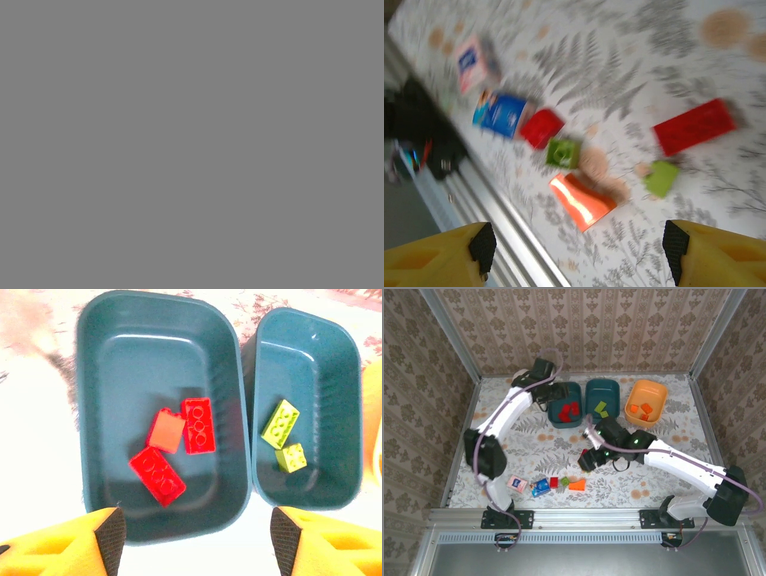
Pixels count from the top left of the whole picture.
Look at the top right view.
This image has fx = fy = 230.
Q: Has the orange lego at 582,202 got more than 18 cm of space between it and the camera?
A: Yes.
Q: Give me the range from the camera to the spot at 561,126.
A: 28.7 cm.
Q: Kindly provide the distance between the spot at 404,261 and the orange lego at 582,202.
A: 18.3 cm.
Q: what is distance of the spot at 560,174 to the camera
A: 25.1 cm.
Q: the depth at the spot at 596,255?
A: 25.8 cm.
